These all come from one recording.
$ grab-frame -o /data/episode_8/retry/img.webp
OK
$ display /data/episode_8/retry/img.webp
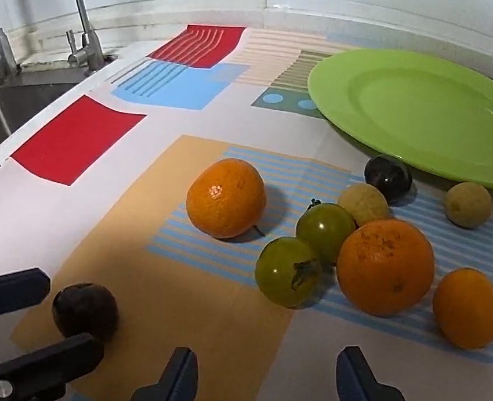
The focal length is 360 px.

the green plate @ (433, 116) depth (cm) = 26.1
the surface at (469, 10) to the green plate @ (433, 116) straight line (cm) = 16.4
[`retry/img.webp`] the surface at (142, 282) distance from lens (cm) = 16.9
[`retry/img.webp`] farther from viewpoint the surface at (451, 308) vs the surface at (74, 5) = surface at (74, 5)
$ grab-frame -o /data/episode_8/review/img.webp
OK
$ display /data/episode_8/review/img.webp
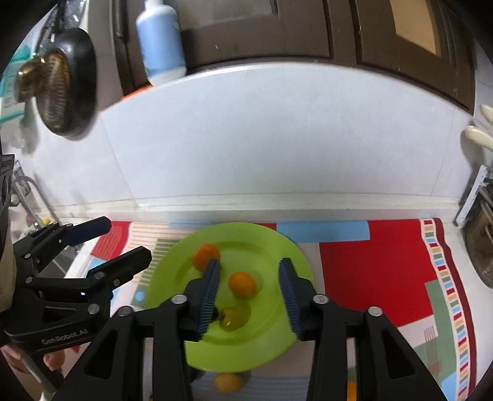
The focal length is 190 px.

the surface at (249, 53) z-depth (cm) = 20.6
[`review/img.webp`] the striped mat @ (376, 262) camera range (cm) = 23.0
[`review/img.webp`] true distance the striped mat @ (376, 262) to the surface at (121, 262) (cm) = 30.5
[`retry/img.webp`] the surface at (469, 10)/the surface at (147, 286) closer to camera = surface at (147, 286)
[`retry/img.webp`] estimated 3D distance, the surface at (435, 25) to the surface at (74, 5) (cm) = 55.1
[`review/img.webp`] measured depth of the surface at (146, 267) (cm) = 12.2
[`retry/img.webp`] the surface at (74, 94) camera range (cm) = 36.6
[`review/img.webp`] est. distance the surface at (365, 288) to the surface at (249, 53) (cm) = 37.0
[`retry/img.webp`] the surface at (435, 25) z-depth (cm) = 32.0
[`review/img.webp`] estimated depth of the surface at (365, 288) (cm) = 20.7
